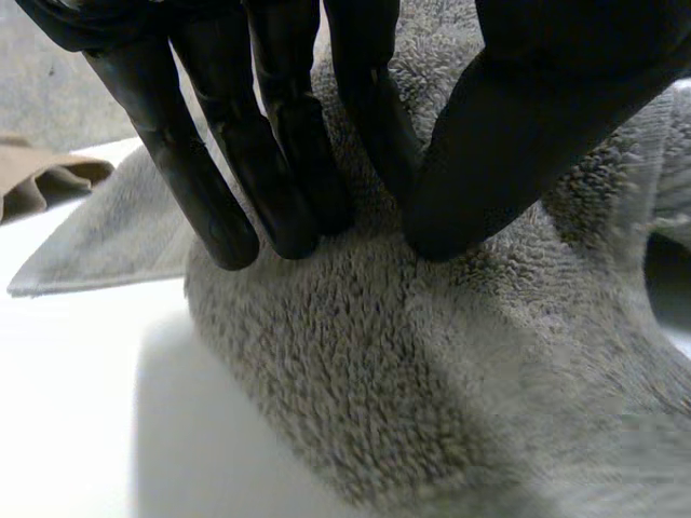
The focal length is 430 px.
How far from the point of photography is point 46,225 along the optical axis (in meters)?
0.296

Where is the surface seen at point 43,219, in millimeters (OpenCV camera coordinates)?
(-220, -31, 305)

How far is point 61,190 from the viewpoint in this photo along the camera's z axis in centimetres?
33.7

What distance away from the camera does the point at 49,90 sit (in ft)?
1.834

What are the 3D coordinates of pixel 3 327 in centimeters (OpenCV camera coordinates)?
(-15.4, 2.9, 18.8)

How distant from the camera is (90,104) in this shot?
0.583 metres

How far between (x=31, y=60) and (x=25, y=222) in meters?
0.372

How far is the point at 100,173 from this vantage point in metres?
0.342

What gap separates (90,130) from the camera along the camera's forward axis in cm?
59.5

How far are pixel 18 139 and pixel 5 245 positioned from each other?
124 mm

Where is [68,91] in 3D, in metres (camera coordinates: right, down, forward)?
(-0.376, -0.232, 0.568)

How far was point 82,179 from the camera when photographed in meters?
0.337

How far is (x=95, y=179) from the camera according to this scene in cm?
34.3

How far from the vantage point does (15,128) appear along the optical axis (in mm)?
561
